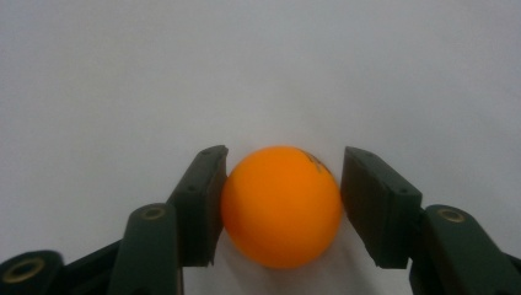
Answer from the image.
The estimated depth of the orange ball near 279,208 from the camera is 7.5 cm.
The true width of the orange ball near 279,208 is 3.7 cm.
